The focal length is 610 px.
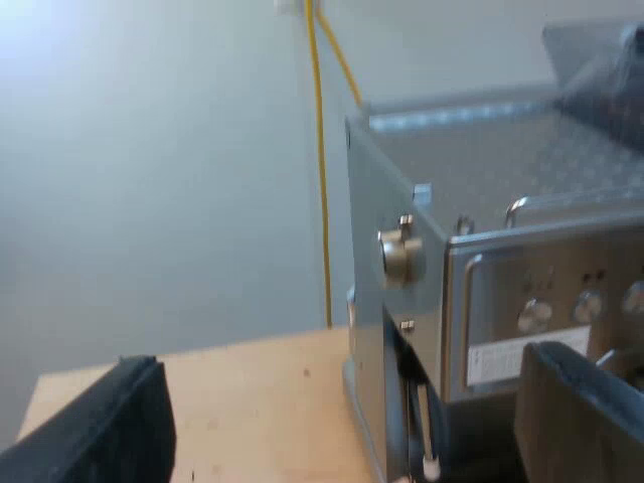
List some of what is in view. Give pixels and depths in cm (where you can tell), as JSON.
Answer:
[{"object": "espresso machine", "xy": [503, 302], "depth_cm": 31.5}, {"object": "yellow cable", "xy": [322, 151]}, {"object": "dark bean hopper", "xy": [605, 70], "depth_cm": 42.6}]

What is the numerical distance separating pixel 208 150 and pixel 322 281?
0.370 meters

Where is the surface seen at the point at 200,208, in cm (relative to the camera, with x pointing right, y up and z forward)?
(-25.6, 9.5, 120.8)

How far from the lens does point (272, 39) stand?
1120 mm

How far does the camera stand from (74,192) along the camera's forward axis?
114.5 centimetres

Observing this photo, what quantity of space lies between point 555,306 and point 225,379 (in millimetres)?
480

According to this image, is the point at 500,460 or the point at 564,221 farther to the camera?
the point at 500,460

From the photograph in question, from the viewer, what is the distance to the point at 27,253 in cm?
116.8

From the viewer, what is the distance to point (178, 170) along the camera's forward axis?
46.18 inches

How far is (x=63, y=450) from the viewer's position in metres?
0.081

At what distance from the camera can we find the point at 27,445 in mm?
83

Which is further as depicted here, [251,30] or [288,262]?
[288,262]

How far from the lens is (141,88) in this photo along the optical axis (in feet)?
3.614

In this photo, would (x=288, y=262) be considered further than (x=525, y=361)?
Yes

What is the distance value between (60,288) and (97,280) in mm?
69

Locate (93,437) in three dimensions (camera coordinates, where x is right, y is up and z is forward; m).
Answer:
(-0.033, -0.025, 0.085)

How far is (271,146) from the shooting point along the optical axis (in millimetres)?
1194

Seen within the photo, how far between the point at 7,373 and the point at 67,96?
585mm
